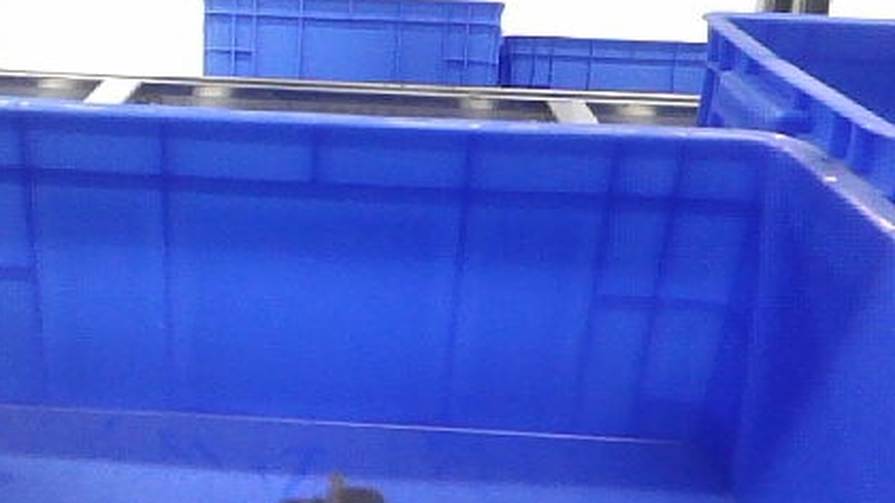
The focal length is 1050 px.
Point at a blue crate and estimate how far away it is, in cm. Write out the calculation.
Location: (261, 35)
Edges: (206, 33), (497, 45)
Span in pixels = √((497 − 206)² + (45 − 33)²) = 291 px
True span ≈ 41.8 cm
Distance from the camera = focal length × true span ÷ span in pixels = 1050 × 41.8 ÷ 291 = 150.8 cm
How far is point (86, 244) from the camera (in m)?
0.50
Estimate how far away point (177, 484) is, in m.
0.48
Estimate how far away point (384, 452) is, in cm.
51.2
